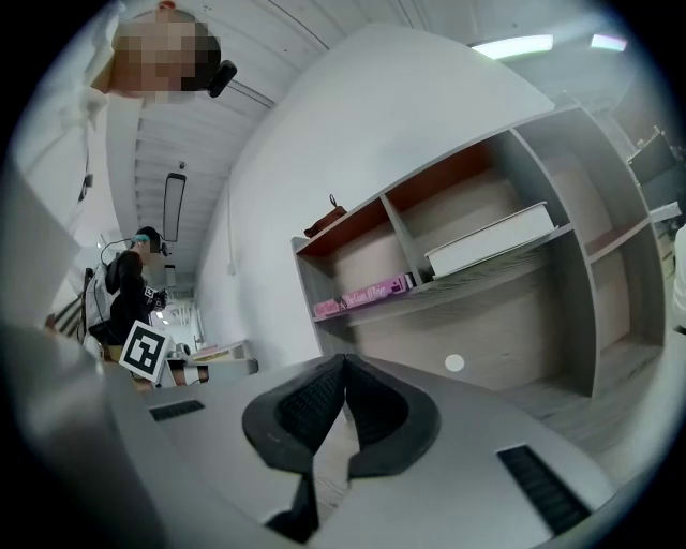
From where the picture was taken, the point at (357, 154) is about 499mm away.
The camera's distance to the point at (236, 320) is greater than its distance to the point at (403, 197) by 841mm.
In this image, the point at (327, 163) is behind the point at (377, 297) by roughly 278mm.
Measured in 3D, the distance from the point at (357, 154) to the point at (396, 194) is 301mm.
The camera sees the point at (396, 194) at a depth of 336mm.
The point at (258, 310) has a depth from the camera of 926mm.
